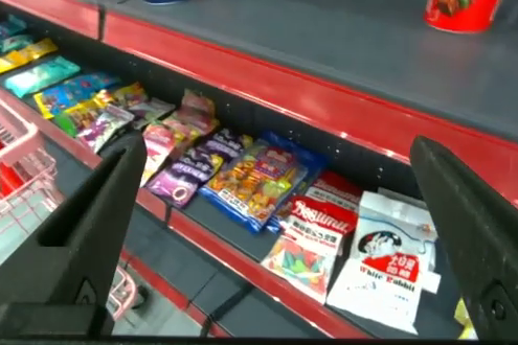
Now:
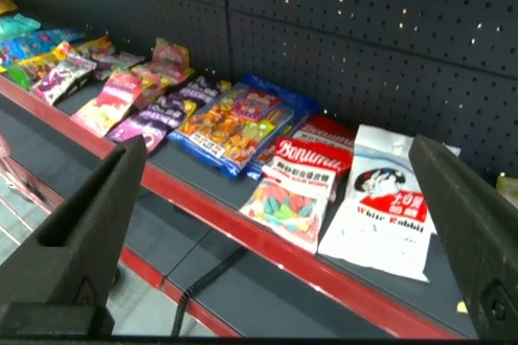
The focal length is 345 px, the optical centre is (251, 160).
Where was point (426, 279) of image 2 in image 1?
[415, 332]
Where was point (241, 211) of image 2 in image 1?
[262, 264]
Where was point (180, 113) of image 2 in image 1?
[208, 166]
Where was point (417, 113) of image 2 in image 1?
[414, 178]
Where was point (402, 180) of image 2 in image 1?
[398, 242]
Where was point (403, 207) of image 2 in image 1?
[398, 268]
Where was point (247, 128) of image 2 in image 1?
[267, 185]
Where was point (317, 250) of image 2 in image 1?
[326, 301]
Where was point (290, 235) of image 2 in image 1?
[303, 287]
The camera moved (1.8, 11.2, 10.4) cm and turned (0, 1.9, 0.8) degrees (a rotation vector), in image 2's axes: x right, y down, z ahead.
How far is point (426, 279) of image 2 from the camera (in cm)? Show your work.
Same point in image 1: (415, 332)
Lens distortion: small
With the camera's turn undone = (415, 332) rotated by (0, -1.9, -0.8) degrees = (404, 327)
Shift in y = 327 - 279 = 48 px
Pixels from centre = 327 - 160 = 167 px
Depth = (focal length * move down - pixels from centre * move ahead) / shift = (345 * 11.2 - 167 * 10.4) / 48 = (3864 - 1736.8) / 48 = 2127.2 / 48 = 44.3 cm
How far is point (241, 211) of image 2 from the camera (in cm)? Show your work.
Same point in image 1: (262, 264)
Lens distortion: small
With the camera's turn undone = (262, 264) rotated by (0, -1.9, -0.8) degrees = (252, 264)
Shift in y = 264 - 211 = 53 px
Pixels from centre = 264 - 160 = 104 px
Depth = (focal length * move down - pixels from centre * move ahead) / shift = (345 * 11.2 - 104 * 10.4) / 53 = (3864 - 1081.6) / 53 = 2782.4 / 53 = 52.5 cm
